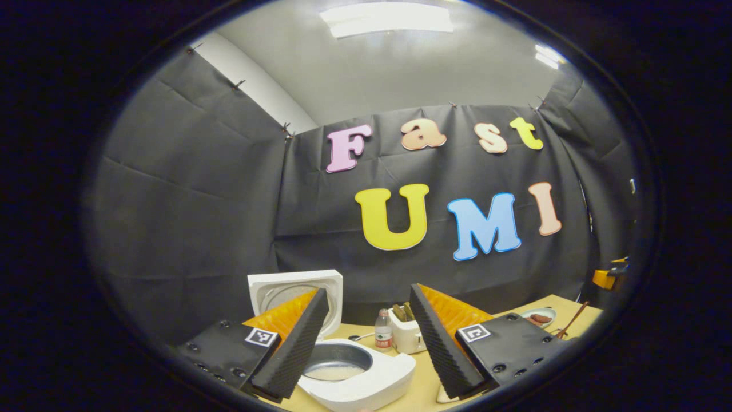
How far off is the point at (407, 248) from whoever took this picture? -> Around 31.2 inches
The point at (294, 310) further away than the point at (247, 215)? -> Nope
Depth reading at the point at (260, 164)? -> Around 39.6 inches
distance from camera to the point at (305, 249)? -> Around 37.2 inches
Which sits further from the lens, the point at (472, 138) or the point at (440, 328)? -> The point at (472, 138)
